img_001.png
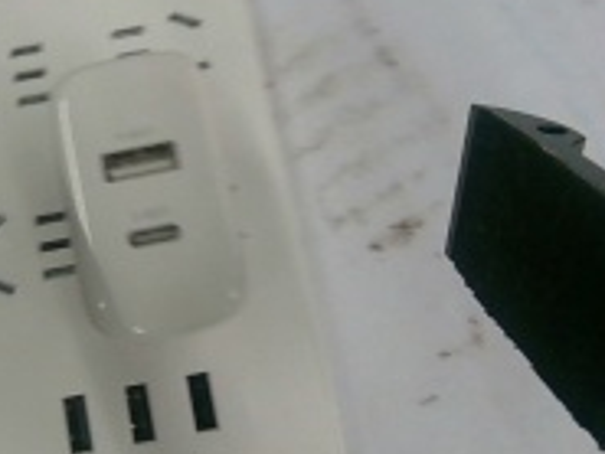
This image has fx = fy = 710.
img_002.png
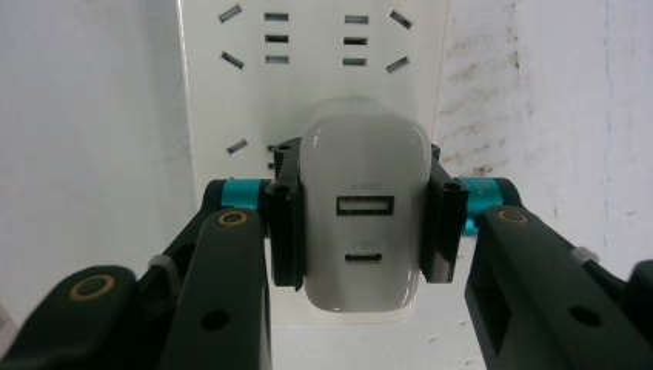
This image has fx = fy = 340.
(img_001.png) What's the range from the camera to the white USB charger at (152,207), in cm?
I'd estimate 16.2 centimeters.
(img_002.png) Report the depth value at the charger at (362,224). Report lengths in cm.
About 6.9 centimeters.
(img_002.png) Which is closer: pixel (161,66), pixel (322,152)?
Pixel (322,152), I think.
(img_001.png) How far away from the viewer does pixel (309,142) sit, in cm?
Approximately 20.2 centimeters.
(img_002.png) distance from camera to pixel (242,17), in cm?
It's 10.4 centimeters away.
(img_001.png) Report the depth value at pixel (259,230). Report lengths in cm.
I'd say 16.6 centimeters.
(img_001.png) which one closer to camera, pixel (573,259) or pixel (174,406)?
Pixel (573,259) is closer to the camera.
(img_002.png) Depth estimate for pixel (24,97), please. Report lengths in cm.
13.6 centimeters, roughly.
